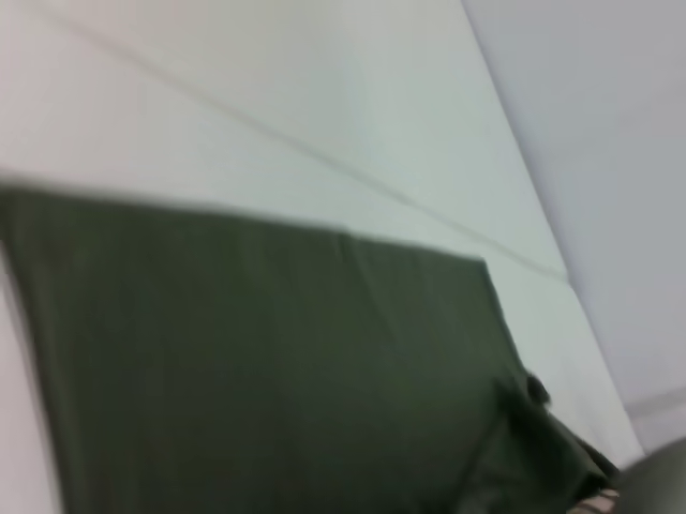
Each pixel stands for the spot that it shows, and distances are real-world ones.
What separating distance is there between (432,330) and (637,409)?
51.9 cm

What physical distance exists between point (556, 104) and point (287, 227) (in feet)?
2.445

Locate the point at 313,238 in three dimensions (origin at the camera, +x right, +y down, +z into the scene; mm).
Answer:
(-15, -16, 454)

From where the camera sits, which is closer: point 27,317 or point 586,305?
point 27,317

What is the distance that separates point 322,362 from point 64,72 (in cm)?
21.5

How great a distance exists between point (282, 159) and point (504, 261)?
15.41 inches

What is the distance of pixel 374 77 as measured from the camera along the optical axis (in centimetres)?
67.9

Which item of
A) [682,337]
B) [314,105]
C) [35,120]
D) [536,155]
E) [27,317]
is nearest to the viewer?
[27,317]

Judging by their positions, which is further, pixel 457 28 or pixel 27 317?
pixel 457 28

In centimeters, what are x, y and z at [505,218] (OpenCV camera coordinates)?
(21.9, -5.5, 84.3)

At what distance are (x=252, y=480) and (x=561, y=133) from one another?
86.7 cm

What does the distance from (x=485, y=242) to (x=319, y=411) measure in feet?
1.384

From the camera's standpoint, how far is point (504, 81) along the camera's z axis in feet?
3.603

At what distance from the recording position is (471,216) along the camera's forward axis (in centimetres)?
74.1

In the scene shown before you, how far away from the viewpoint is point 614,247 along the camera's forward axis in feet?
3.123

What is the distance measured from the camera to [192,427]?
11.65 inches

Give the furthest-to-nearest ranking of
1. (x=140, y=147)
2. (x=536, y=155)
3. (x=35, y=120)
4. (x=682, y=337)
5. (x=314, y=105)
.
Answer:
(x=536, y=155) > (x=682, y=337) > (x=314, y=105) > (x=140, y=147) > (x=35, y=120)

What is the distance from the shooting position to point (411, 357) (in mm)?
488

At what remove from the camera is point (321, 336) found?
16.17 inches

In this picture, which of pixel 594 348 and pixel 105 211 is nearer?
pixel 105 211

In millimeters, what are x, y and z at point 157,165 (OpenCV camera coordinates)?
(-99, -53, 363)

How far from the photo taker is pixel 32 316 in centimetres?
26.6

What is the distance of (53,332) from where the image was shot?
0.267 metres
